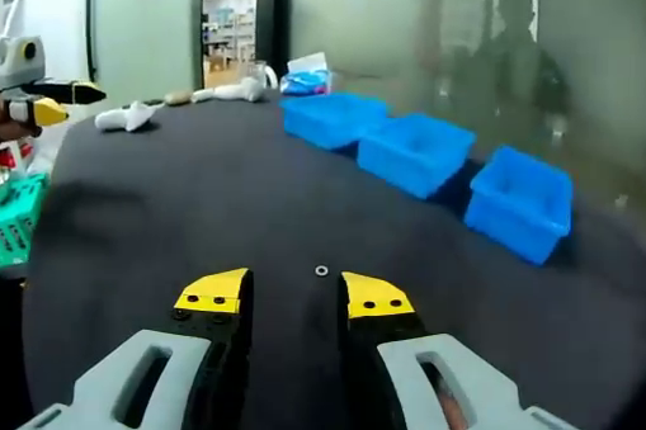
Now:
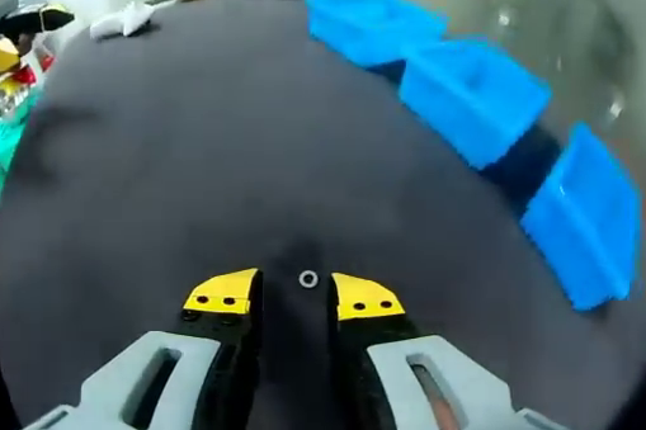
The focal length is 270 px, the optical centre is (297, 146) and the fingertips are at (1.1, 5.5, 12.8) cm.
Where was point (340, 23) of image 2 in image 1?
[308, 118]
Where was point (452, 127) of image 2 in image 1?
[400, 176]
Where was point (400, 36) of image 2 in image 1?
[354, 122]
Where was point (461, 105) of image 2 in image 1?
[405, 159]
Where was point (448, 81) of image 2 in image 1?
[395, 146]
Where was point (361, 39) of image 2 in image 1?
[324, 128]
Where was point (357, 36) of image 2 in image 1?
[321, 126]
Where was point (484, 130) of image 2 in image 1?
[423, 171]
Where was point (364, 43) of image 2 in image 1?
[327, 131]
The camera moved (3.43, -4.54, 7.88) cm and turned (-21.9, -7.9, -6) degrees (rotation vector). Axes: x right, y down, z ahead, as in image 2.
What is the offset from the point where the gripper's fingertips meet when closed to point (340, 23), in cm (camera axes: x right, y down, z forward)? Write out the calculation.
Match in image 1: (308, 118)
Lens distortion: too large to triangulate
Depth by eye: about 27.6 cm
Right of the camera: about 4.8 cm
Down from the camera: about -13.7 cm
Offset = (right, down, depth) - fingertips = (4.8, -13.7, 27.6) - (1.1, 5.5, 12.8) = (3.7, -19.2, 14.8) cm
If I closed now, would that point be between the fingertips? no
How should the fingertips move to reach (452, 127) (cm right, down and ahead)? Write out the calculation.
Match in image 1: (400, 176)
Lens distortion: too large to triangulate
Depth by eye: about 19.7 cm
Right of the camera: about 12.9 cm
Down from the camera: about -1.6 cm
Offset = (right, down, depth) - fingertips = (12.9, -1.6, 19.7) - (1.1, 5.5, 12.8) = (11.8, -7.1, 6.9) cm
If I closed now, would that point be between the fingertips? no
